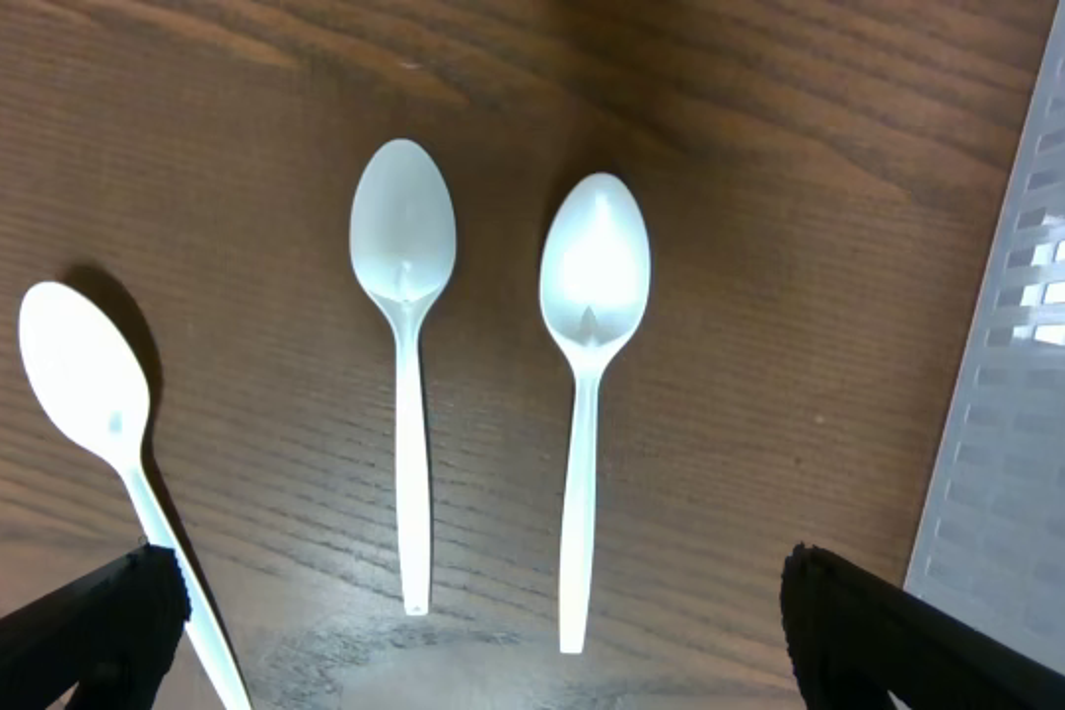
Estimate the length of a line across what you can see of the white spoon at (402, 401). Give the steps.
Real size ≈ 16.5 cm
Opposite edges: (402, 141), (402, 598)
Size in the image = 598 - 141 = 457 px
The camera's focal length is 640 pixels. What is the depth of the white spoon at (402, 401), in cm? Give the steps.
Depth = focal length * real size / size in the image = 640 * 16.5 / 457 = 23.1 cm
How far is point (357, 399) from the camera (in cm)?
23.2
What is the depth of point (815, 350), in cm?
23.1
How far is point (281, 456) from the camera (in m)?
0.232
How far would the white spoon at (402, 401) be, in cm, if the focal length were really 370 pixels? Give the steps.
Depth = focal length * real size / size in the image = 370 * 16.5 / 457 = 13.4 cm
